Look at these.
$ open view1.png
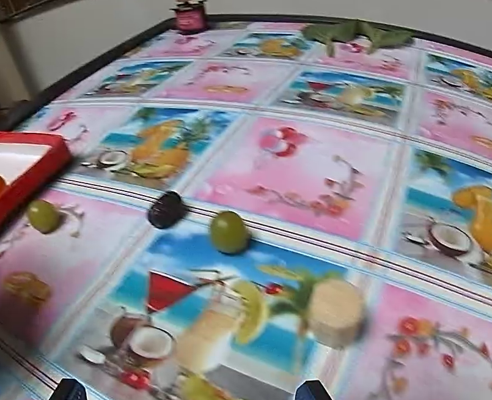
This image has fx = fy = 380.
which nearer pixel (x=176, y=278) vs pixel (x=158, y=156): pixel (x=176, y=278)
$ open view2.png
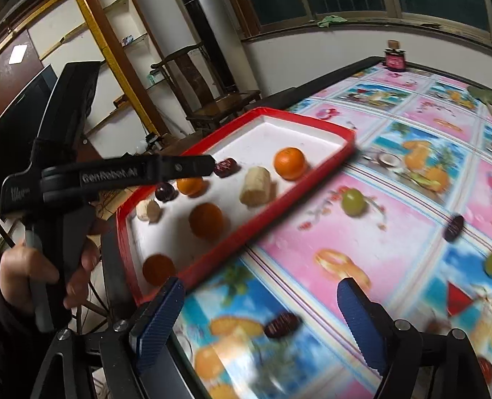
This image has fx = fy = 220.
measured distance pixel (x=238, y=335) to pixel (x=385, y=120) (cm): 34.7
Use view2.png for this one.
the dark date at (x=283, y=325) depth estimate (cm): 13.6
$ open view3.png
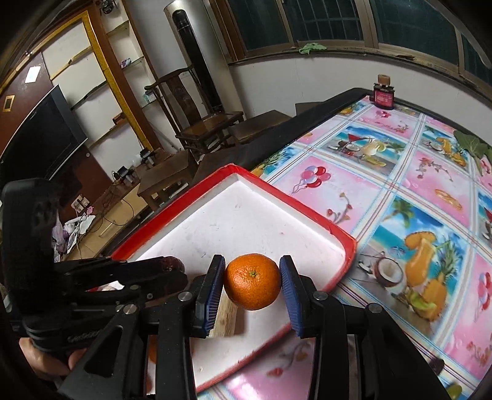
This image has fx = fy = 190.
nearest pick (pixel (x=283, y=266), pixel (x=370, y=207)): pixel (x=283, y=266)
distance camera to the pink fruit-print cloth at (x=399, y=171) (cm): 20.8
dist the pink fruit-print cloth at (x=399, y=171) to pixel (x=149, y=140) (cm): 194.5
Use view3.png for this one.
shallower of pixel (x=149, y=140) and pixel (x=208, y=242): pixel (x=208, y=242)
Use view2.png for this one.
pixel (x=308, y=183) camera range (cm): 21.5
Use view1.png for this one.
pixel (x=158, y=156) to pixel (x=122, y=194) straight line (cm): 5.6
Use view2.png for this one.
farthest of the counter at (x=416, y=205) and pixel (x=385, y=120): pixel (x=385, y=120)
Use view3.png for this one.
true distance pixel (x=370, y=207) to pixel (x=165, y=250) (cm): 26.4
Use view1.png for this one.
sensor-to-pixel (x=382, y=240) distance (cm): 22.9
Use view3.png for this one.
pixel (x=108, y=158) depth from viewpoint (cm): 143.8
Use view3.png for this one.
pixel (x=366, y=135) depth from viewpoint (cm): 28.2
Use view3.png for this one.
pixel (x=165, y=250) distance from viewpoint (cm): 23.0
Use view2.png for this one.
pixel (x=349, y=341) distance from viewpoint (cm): 12.0
